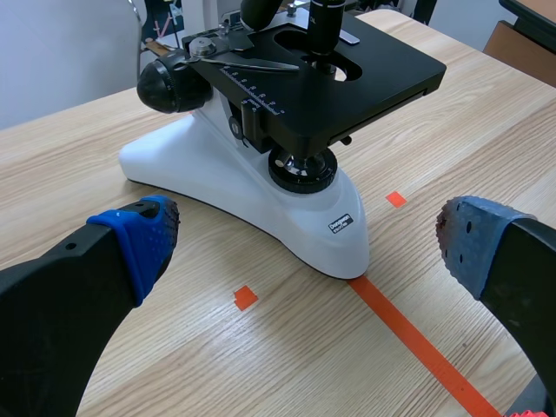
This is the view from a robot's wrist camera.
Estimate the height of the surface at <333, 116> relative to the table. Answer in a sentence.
It's 7.2 inches up.

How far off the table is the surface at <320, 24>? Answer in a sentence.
It's 8.0 inches up.

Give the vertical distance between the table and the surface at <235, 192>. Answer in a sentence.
It's 2.1 inches up.

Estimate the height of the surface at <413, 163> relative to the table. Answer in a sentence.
Its height is 0.0 inches.

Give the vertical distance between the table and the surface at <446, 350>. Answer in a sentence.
It's 0.0 inches up.

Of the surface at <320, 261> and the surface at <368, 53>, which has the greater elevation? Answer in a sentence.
It's the surface at <368, 53>.

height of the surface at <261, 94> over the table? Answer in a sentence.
It's 7.2 inches up.

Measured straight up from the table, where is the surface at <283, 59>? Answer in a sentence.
It's 7.2 inches up.

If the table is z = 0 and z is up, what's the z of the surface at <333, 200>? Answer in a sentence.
It's 2.5 inches up.

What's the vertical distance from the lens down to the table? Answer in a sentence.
It's 12.1 inches up.

